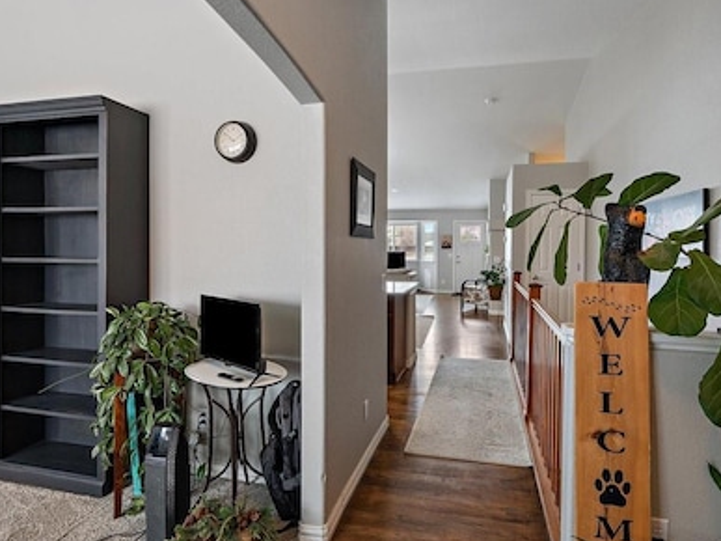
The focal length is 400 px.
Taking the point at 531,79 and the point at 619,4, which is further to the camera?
the point at 531,79

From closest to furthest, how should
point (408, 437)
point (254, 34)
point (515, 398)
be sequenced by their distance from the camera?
1. point (254, 34)
2. point (408, 437)
3. point (515, 398)

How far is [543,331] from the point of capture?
2392 millimetres

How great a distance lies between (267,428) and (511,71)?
4.08 m

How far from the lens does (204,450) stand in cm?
247

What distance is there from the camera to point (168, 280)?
2516mm

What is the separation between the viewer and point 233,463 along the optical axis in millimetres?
1934

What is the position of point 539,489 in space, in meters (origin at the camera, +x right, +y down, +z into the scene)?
(1.00, 1.19, 2.17)

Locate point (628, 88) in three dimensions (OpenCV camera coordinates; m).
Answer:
(2.18, -1.47, 2.93)

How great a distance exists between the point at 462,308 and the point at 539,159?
10.6 feet

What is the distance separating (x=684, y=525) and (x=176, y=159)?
2.94m

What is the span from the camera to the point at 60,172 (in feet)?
8.62

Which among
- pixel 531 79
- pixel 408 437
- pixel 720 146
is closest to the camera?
pixel 720 146

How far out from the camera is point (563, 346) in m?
1.62

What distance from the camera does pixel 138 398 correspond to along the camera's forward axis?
86.7 inches

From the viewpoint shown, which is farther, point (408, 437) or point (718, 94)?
point (408, 437)

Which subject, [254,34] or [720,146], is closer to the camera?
[254,34]

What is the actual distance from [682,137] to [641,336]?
1758 mm

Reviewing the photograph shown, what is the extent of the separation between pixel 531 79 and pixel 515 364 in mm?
3152

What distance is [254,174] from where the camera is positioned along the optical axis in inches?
92.2

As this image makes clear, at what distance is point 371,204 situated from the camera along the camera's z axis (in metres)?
2.43

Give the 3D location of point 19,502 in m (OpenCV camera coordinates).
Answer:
(-1.74, 1.19, 2.32)

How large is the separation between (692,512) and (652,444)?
0.26 m
